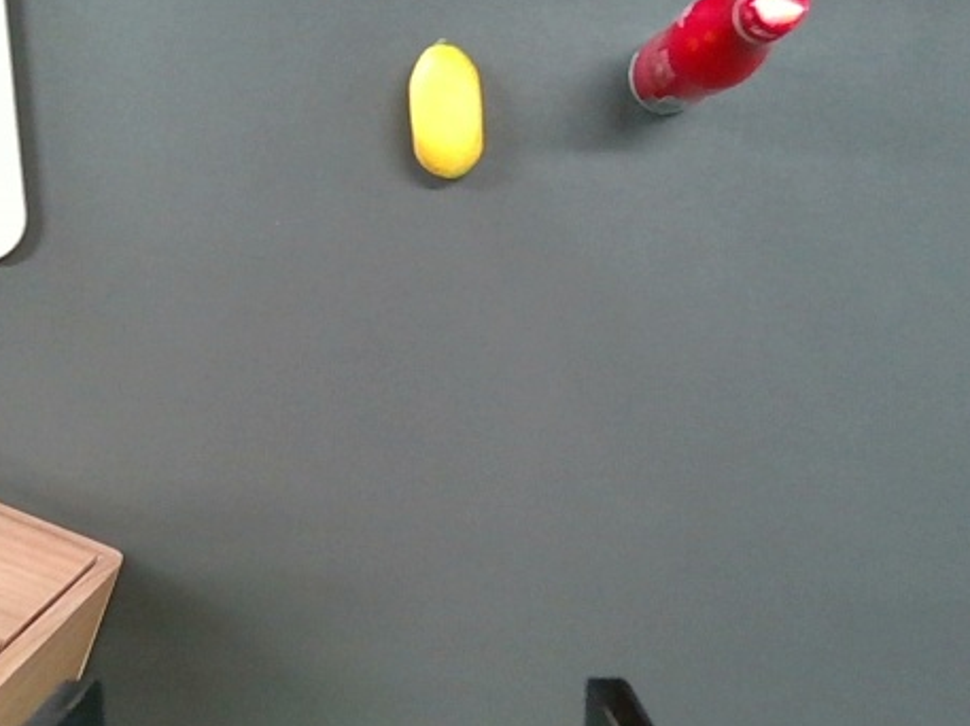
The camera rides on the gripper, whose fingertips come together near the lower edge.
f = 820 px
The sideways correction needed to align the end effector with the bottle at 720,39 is 17.5cm to the right.
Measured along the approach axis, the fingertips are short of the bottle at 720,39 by 28.0cm.
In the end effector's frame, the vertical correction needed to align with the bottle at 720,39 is 20.6cm up.
